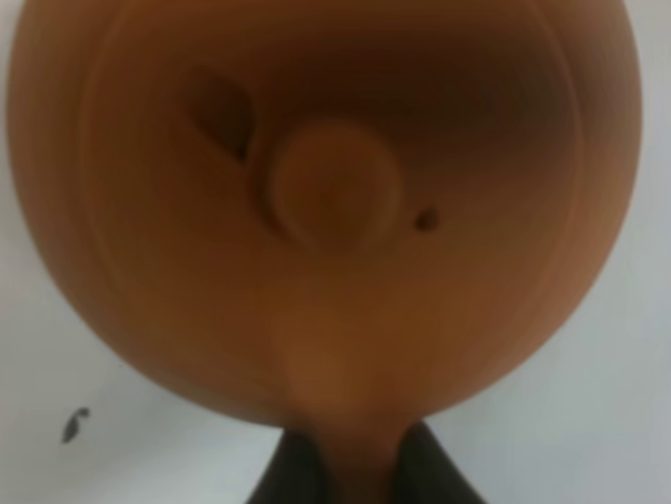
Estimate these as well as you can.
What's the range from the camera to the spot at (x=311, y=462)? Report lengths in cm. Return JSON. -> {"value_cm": 10.2}
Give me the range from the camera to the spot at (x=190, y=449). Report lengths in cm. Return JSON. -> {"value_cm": 22.8}
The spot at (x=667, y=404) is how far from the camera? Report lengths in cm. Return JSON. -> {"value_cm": 32.6}
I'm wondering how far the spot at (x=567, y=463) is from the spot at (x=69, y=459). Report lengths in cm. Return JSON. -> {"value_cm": 23.2}
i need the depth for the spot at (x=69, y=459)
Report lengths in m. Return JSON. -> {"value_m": 0.187}
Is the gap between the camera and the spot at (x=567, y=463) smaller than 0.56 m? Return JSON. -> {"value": true}
